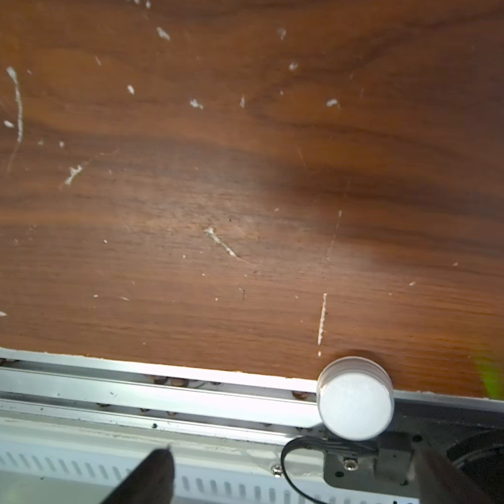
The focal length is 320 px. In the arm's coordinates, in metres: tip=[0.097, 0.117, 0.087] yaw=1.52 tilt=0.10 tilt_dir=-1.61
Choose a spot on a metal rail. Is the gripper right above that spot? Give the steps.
Metal rail: at (50, 386)
Spot straight below the gripper: (297, 314)
Error right in the image ≈ -0.158 m
Error up in the image ≈ -0.064 m
Image right, in the arm's axes = (cos(yaw), sin(yaw)) = (cos(1.52), sin(1.52)) = (0.051, 0.999)
Image up, in the arm's axes = (-sin(yaw), cos(yaw)) = (-0.999, 0.051)
Move = error right × image right + error up × image up = -0.158 × (0.051, 0.999) + (-0.064) × (-0.999, 0.051) = (0.056, -0.161) m
Goal = tip + move = (0.097, 0.117) + (0.056, -0.161) = (0.153, -0.044) m
Distance to move = √(0.056² + (-0.161)²) = 0.170 m
Lined up (within 0.02 m)? 0.170 ≥ 0.02, so no
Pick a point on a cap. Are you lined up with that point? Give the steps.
Cap: at (356, 404)
Spot straight below the gripper: (297, 314)
Error right in the image ≈ 0.033 m
Error up in the image ≈ -0.042 m
Image right, in the arm's axes = (cos(yaw), sin(yaw)) = (cos(1.52), sin(1.52)) = (0.051, 0.999)
Image up, in the arm's axes = (-sin(yaw), cos(yaw)) = (-0.999, 0.051)
Move = error right × image right + error up × image up = 0.033 × (0.051, 0.999) + (-0.042) × (-0.999, 0.051) = (0.044, 0.031) m
Goal = tip + move = (0.097, 0.117) + (0.044, 0.031) = (0.141, 0.148) m
Distance to move = √(0.044² + 0.031²) = 0.054 m
Lined up (within 0.02 m)? 0.054 ≥ 0.02, so no
